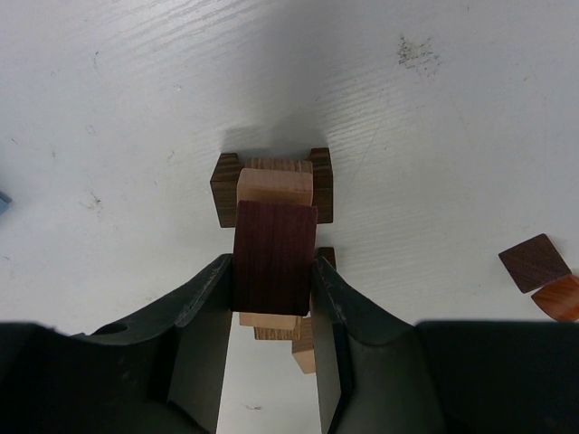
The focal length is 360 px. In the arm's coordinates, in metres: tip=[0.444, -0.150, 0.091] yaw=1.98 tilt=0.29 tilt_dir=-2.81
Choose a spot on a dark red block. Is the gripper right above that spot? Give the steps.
Dark red block: at (274, 246)
Where the gripper would land: (272, 262)
Error right in the picture ≈ 0.001 m
Error up in the picture ≈ 0.015 m
Picture right, in the arm's axes = (cos(yaw), sin(yaw)) = (cos(1.98), sin(1.98)) = (-0.398, 0.917)
Picture up, in the arm's axes = (-sin(yaw), cos(yaw)) = (-0.917, -0.398)
Move = error right * picture right + error up * picture up = 0.001 * (-0.398, 0.917) + 0.015 * (-0.917, -0.398) = (-0.014, -0.005) m
Target = tip + move = (0.444, -0.150) + (-0.014, -0.005) = (0.430, -0.155) m
Length of the move = sqrt((-0.014)^2 + (-0.005)^2) = 0.015 m
Lined up (within 0.02 m)? 0.015 < 0.02, so yes
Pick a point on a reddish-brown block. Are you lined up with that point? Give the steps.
Reddish-brown block: at (534, 262)
Where the gripper would land: (272, 262)
Error right in the picture ≈ 0.164 m
Error up in the picture ≈ -0.048 m
Picture right, in the arm's axes = (cos(yaw), sin(yaw)) = (cos(1.98), sin(1.98)) = (-0.398, 0.917)
Picture up, in the arm's axes = (-sin(yaw), cos(yaw)) = (-0.917, -0.398)
Move = error right * picture right + error up * picture up = 0.164 * (-0.398, 0.917) + (-0.048) * (-0.917, -0.398) = (-0.021, 0.169) m
Target = tip + move = (0.444, -0.150) + (-0.021, 0.169) = (0.423, 0.019) m
Length of the move = sqrt((-0.021)^2 + 0.169^2) = 0.170 m
Lined up (within 0.02 m)? 0.170 >= 0.02, so no
